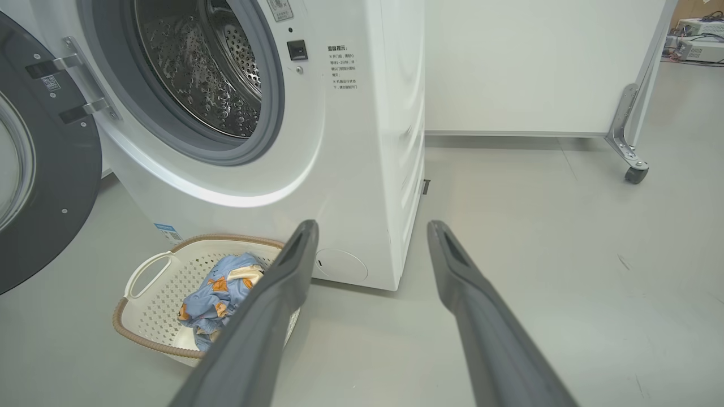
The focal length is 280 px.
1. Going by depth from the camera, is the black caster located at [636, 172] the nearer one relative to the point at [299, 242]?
Nope.
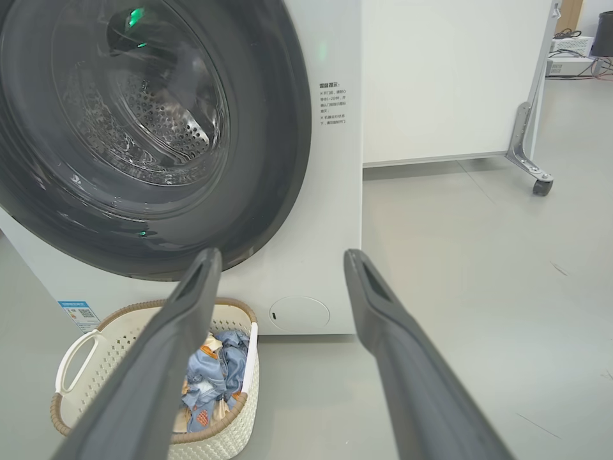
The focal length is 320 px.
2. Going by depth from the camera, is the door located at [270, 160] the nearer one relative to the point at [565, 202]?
Yep.
